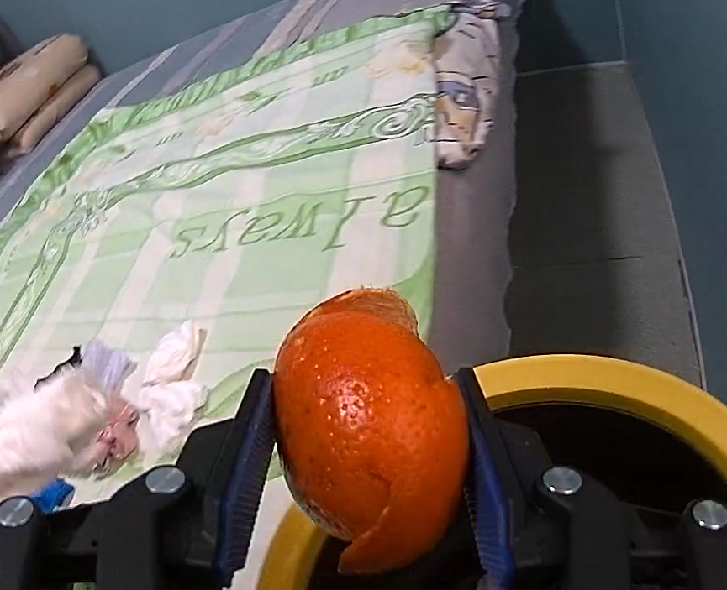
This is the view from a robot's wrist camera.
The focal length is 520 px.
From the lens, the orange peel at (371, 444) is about 9.2 centimetres away.
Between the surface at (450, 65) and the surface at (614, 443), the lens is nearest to the surface at (614, 443).
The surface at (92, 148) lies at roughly 109.7 centimetres from the camera.
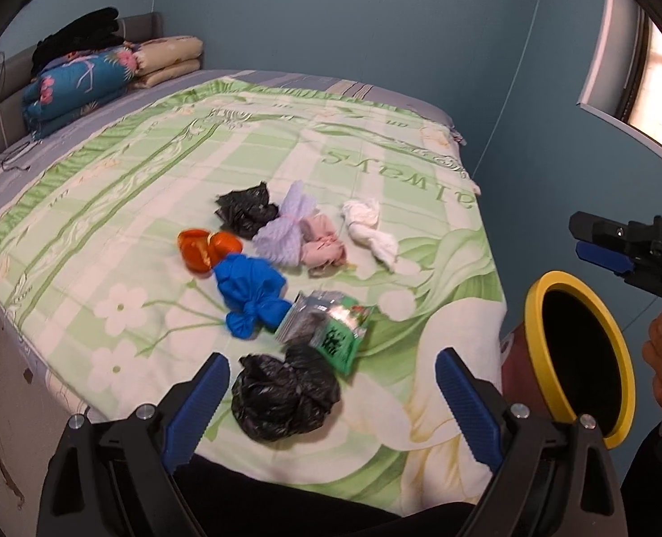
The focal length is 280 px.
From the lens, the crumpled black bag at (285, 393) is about 17.3 centimetres away.
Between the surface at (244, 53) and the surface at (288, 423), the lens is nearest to the surface at (288, 423).
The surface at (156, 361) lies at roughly 21.2 centimetres from the camera.
